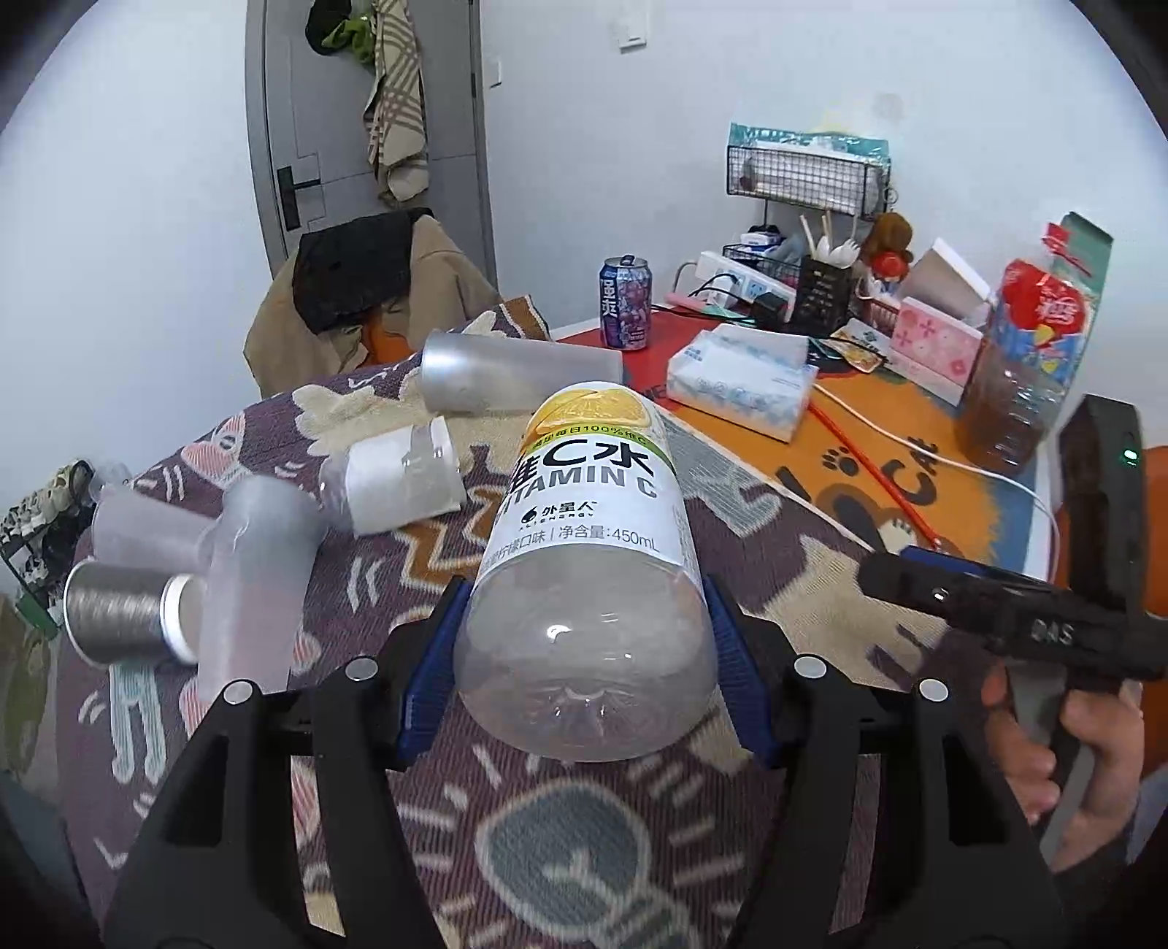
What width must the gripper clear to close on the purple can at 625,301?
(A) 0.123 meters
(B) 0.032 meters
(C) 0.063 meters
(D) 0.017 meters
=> (C)
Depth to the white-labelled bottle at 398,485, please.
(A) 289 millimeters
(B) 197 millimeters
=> (A)
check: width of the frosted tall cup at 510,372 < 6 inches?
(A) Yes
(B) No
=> (A)
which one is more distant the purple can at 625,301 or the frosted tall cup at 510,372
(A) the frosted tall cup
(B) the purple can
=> (B)
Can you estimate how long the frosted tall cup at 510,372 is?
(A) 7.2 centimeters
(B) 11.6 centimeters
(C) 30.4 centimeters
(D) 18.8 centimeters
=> (D)
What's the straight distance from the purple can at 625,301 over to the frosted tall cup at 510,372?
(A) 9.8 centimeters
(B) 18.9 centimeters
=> (B)
